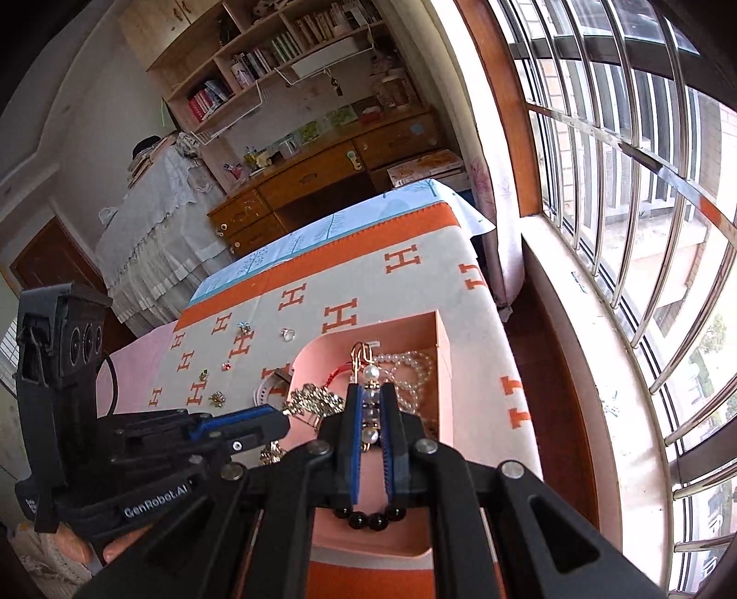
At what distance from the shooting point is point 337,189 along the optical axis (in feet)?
4.077

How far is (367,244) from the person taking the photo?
0.424 m

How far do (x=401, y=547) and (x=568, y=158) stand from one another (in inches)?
35.46

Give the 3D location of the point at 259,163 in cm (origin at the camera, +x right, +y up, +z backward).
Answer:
(-63.6, 89.0, -136.9)

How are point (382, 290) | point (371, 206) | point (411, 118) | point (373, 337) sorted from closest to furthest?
point (373, 337) → point (382, 290) → point (371, 206) → point (411, 118)

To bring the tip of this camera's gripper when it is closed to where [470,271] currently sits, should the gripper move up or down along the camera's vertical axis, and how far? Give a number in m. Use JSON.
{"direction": "up", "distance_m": 0.088}

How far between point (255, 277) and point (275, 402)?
12.69 inches

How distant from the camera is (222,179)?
1.353 meters

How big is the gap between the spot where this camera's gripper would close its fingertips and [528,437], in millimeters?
131

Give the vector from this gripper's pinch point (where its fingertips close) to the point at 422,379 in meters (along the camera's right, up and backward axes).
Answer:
(0.043, -0.015, -0.100)

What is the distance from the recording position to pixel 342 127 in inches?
49.33

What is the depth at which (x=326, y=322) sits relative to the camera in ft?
1.136

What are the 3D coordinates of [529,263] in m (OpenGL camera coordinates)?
(0.534, 0.180, -0.824)

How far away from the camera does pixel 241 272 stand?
0.599m

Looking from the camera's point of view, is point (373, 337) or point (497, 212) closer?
point (373, 337)

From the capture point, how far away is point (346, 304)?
1.158 ft

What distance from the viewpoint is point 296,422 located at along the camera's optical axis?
7.09 inches

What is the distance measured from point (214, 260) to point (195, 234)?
191 mm

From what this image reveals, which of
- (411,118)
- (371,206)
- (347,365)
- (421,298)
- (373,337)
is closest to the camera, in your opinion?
(373,337)

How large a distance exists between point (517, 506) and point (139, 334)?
279.7cm

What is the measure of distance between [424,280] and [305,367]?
0.166 meters

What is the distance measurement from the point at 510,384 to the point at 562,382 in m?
0.714

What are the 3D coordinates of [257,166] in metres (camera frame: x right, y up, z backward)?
(-0.651, 0.882, -1.380)

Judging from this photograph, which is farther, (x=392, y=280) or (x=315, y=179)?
(x=315, y=179)

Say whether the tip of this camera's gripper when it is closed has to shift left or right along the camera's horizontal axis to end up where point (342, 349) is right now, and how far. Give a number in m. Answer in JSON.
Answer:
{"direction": "left", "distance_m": 0.026}

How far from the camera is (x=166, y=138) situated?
1.057m
